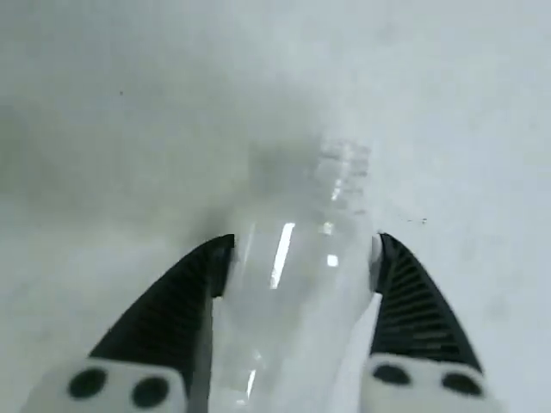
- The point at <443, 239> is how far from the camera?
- About 13.9 centimeters
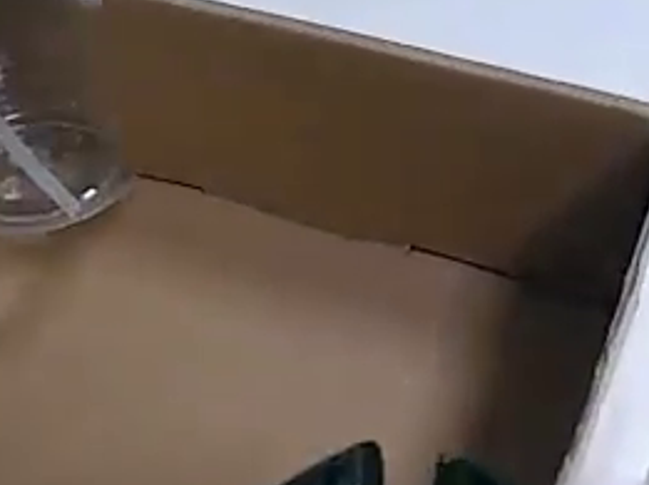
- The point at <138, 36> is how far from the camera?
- About 26.4 centimeters
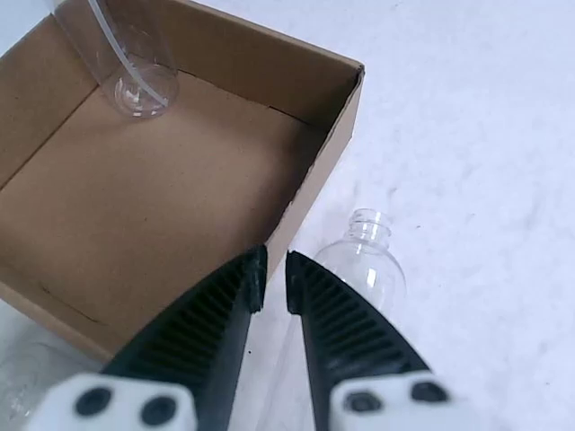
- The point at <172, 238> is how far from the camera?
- About 21.9 centimeters
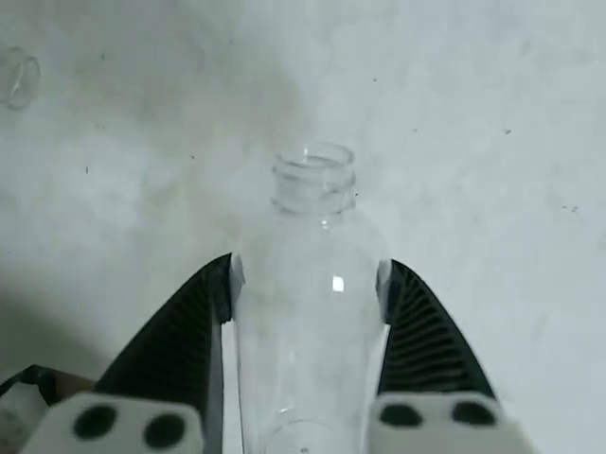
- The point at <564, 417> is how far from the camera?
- About 22.4 centimeters
